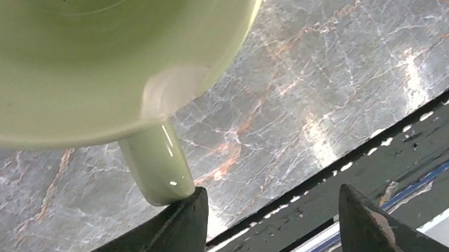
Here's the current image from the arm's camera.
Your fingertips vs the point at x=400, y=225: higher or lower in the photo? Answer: higher
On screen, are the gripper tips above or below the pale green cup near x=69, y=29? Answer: below
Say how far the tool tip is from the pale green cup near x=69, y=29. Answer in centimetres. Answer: about 9.7 centimetres
